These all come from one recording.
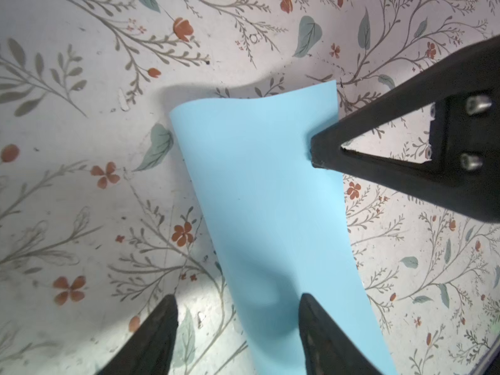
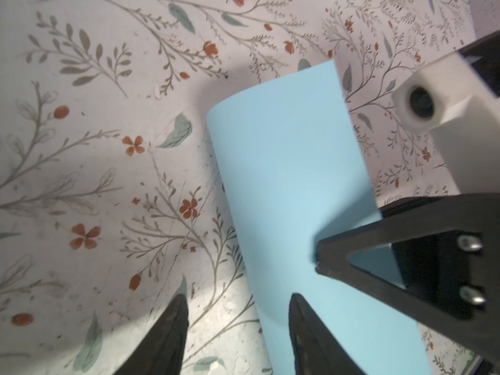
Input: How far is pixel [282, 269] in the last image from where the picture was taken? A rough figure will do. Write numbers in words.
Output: twelve centimetres
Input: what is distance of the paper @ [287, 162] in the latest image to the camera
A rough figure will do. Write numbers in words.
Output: twelve centimetres
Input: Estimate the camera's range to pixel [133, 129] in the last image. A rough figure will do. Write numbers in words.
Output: thirteen centimetres
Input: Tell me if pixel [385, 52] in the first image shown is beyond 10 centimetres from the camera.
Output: yes
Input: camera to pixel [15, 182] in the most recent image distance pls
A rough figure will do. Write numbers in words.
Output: ten centimetres
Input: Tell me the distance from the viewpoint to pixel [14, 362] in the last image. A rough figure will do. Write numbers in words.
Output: nine centimetres
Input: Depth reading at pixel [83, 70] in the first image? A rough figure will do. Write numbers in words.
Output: ten centimetres
